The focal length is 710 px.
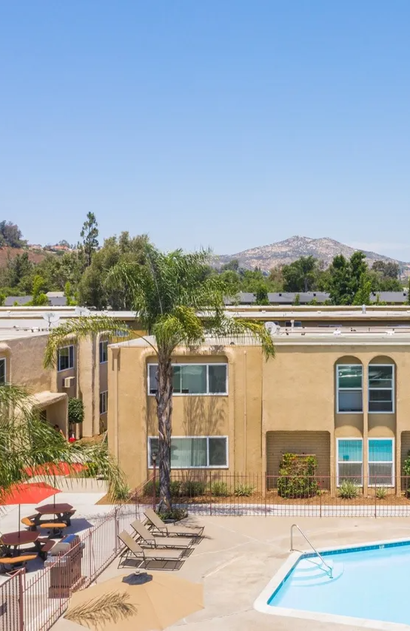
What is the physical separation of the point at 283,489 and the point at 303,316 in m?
16.5

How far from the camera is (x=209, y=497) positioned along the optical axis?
23672 millimetres

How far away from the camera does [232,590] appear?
16203 mm

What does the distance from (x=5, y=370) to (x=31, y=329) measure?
5121 millimetres

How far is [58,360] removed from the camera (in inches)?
1297

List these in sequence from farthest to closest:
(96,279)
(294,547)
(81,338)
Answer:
(96,279) → (81,338) → (294,547)

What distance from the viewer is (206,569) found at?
17500mm

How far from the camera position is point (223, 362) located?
955 inches

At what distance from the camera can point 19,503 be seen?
1839cm

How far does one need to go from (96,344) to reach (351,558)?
20426 millimetres

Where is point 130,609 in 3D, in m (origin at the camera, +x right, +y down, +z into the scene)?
(-1.47, 5.83, 14.08)

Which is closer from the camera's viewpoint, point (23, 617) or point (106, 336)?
point (23, 617)

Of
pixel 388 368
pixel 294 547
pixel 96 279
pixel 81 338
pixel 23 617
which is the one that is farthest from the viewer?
pixel 96 279

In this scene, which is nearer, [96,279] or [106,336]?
[106,336]

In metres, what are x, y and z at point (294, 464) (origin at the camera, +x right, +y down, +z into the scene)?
(2.99, 5.01, 23.84)

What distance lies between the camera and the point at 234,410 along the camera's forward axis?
24219 mm

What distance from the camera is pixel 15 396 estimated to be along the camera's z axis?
1474 cm

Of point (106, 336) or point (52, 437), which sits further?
point (106, 336)

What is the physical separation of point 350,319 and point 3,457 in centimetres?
2677

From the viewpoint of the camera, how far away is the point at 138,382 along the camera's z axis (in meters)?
24.4

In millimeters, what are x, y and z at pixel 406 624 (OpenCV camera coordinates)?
(4295, 6589, 15156)

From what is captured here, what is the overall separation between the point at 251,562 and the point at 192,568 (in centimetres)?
159

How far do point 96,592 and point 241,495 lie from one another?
9419mm
